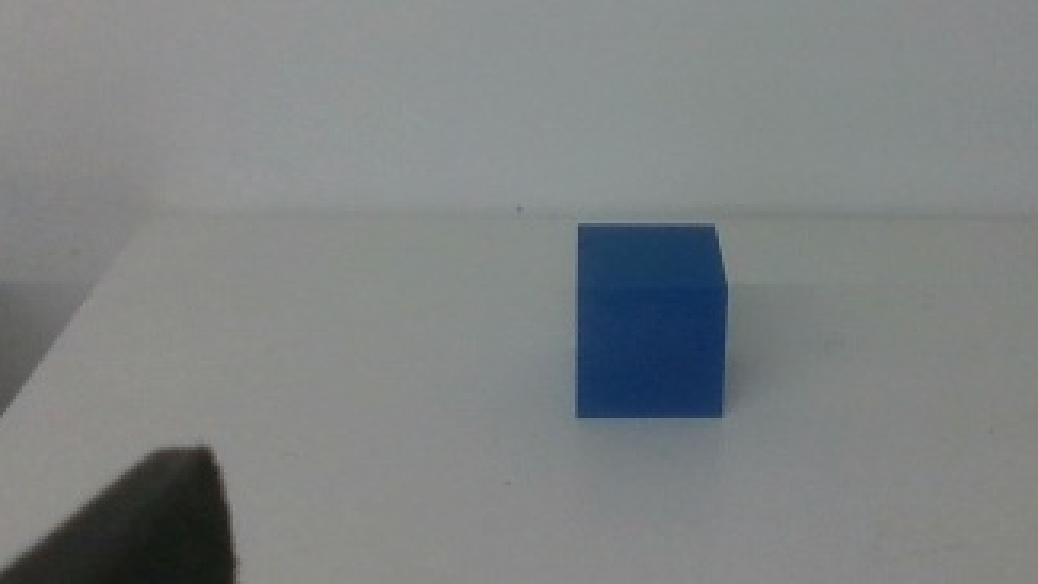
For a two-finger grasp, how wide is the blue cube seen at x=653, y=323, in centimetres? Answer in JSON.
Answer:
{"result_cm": 5.0}
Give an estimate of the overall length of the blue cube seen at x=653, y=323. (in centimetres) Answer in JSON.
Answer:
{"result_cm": 7.0}
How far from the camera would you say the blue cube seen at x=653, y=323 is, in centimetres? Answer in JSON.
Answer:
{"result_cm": 47.8}
